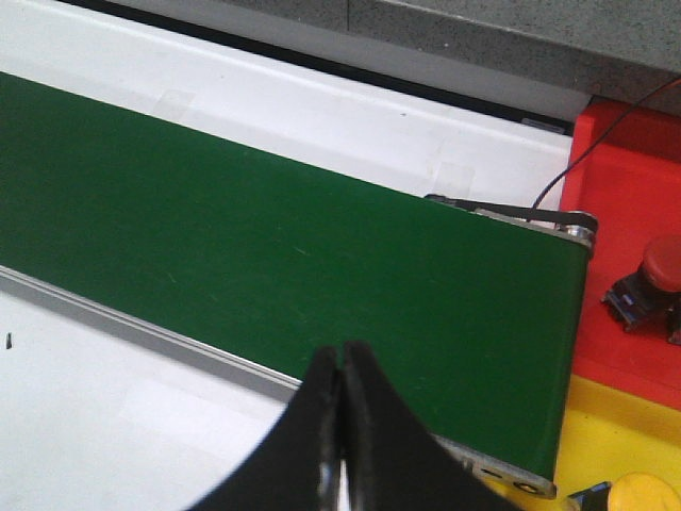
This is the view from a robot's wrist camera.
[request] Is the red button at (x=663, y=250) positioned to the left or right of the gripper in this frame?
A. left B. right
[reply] B
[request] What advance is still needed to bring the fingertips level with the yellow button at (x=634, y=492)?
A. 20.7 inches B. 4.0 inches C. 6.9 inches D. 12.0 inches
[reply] B
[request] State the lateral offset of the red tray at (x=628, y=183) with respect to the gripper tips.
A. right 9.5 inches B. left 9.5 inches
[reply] A
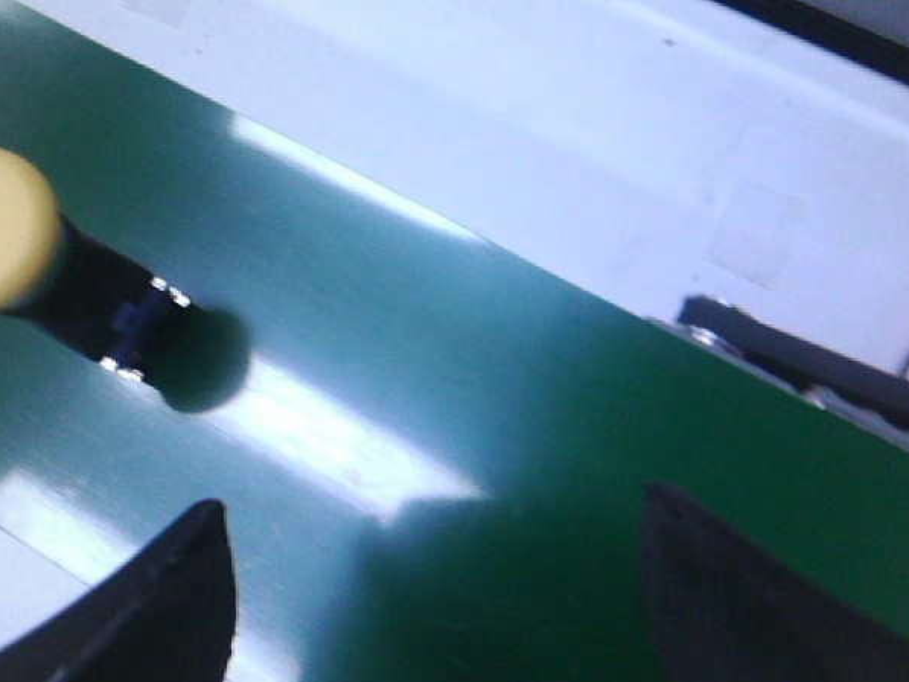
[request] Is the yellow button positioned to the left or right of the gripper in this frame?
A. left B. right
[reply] A
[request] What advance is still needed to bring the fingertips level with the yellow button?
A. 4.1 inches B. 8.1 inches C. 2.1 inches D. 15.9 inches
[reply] C
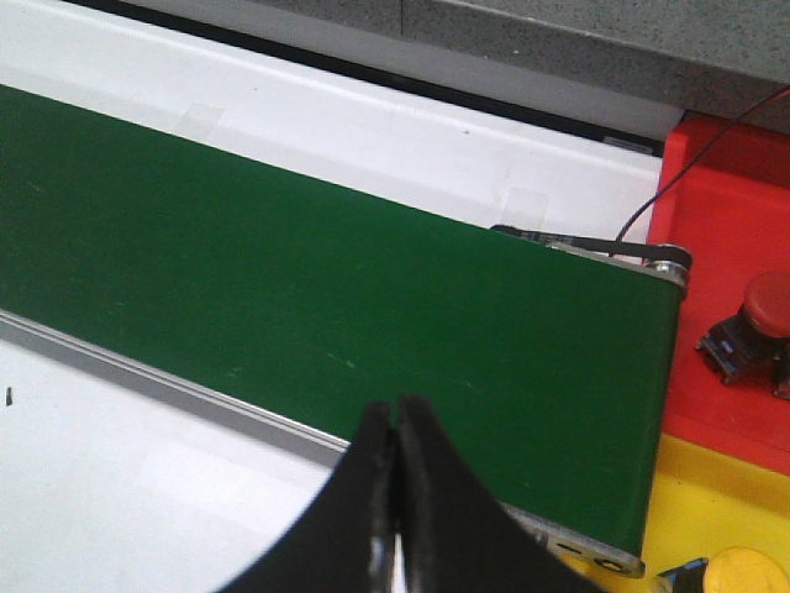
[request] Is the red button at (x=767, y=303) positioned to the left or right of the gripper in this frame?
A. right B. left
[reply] A
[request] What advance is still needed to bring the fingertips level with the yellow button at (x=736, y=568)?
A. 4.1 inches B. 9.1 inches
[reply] A
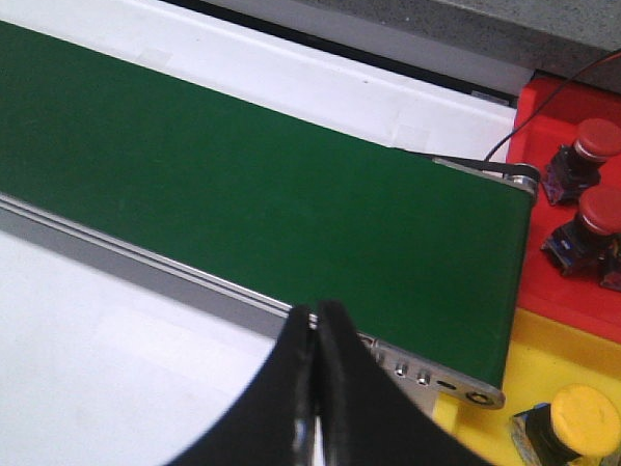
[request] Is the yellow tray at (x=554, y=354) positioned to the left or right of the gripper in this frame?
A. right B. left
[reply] A
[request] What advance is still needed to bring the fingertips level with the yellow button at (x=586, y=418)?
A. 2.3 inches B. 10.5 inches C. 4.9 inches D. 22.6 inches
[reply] C
